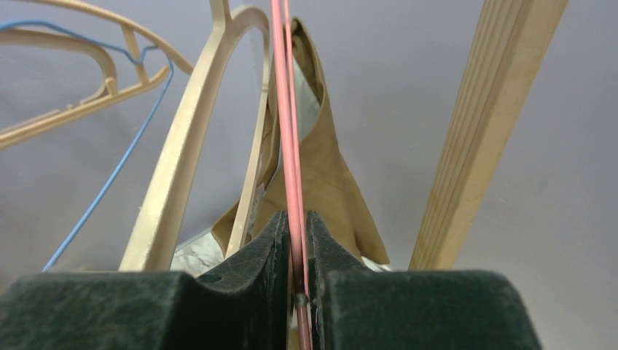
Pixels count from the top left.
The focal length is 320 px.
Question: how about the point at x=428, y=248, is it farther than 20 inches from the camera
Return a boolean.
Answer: False

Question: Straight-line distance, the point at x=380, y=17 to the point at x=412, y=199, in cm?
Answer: Around 25 centimeters, point to point.

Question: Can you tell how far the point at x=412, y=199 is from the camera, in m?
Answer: The camera is 0.47 meters from the point at x=412, y=199.

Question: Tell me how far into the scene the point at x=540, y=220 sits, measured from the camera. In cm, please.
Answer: That's 34 centimeters.

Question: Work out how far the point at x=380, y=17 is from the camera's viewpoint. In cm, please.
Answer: The camera is 37 centimeters from the point at x=380, y=17.

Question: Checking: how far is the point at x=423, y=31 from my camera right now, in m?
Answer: It's 0.34 meters away.

